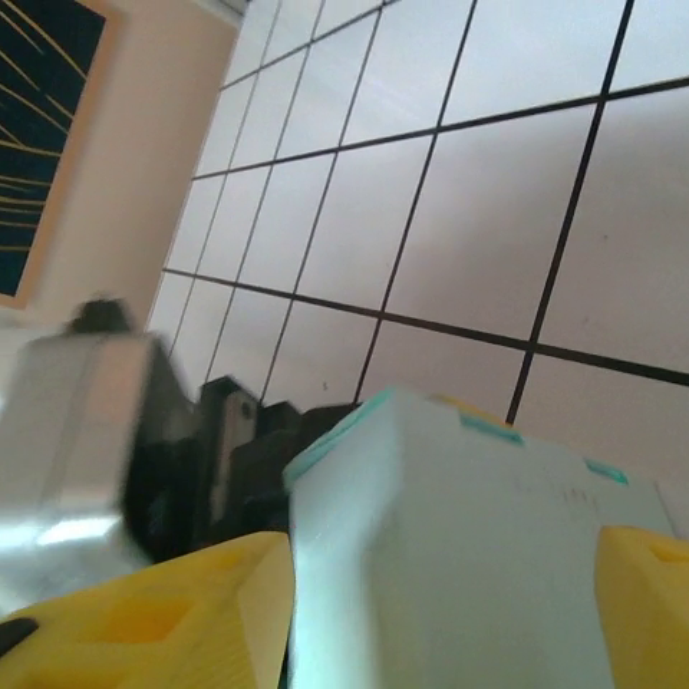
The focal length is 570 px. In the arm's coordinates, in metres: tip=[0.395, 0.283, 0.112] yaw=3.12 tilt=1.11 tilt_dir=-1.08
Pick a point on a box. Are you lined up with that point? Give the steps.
Box: pixel (460, 546)
Where the gripper would land if it went straight down: (482, 562)
Offset right in the picture ~ -0.005 m
Offset up in the picture ~ 0.003 m
Picture right, in the arm's axes = (cos(yaw), sin(yaw)) = (cos(3.12), sin(3.12)) = (-1.000, 0.022)
Picture up, in the arm's axes = (-sin(yaw), cos(yaw)) = (-0.022, -1.000)
Move = offset right * picture right + offset up * picture up = -0.005 * (-1.000, 0.022) + 0.003 * (-0.022, -1.000) = (0.005, -0.003) m
Goal = tip + move = (0.395, 0.283) + (0.005, -0.003) = (0.400, 0.280) m
Length of the move = sqrt(0.005**2 + (-0.003)**2) = 0.006 m
Lined up (within 0.02 m)? 0.006 < 0.02, so yes
